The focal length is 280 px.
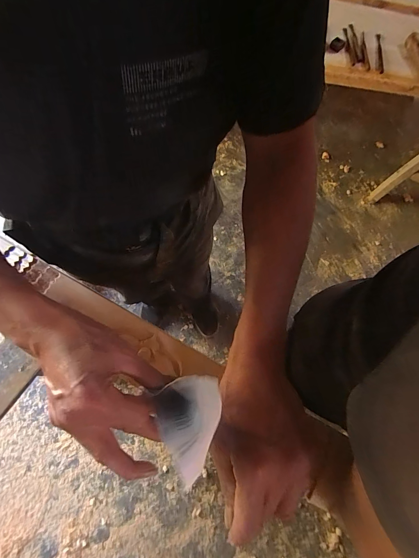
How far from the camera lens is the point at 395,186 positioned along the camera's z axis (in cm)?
174.5

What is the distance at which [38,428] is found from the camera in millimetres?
1255

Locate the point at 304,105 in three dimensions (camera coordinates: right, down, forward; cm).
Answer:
(9.4, -17.2, 28.2)

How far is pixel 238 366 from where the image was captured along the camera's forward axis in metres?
0.27

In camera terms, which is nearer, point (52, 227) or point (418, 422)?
point (418, 422)

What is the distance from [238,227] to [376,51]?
3.331ft

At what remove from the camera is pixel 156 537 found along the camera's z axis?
114.0cm

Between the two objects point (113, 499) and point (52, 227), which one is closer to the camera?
point (52, 227)

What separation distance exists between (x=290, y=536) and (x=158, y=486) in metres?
0.58

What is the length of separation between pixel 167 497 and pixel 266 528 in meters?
0.43

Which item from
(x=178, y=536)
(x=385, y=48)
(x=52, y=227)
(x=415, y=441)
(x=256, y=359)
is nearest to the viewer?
(x=415, y=441)

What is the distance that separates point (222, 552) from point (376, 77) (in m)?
2.12

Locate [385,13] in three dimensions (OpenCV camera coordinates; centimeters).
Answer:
(86.4, -130.6, 140.0)

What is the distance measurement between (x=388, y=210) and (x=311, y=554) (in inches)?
69.53

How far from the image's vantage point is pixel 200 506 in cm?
117.1

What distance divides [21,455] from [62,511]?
28.9 centimetres

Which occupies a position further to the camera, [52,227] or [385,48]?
[385,48]

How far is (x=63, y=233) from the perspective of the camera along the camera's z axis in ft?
1.29

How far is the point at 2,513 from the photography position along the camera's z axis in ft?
3.80

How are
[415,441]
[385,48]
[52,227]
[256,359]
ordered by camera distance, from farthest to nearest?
[385,48]
[52,227]
[256,359]
[415,441]

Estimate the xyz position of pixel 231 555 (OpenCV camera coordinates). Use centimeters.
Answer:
(8.6, 110.4, 113.7)

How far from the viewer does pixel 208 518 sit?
1157 mm

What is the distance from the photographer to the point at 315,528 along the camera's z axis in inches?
46.63
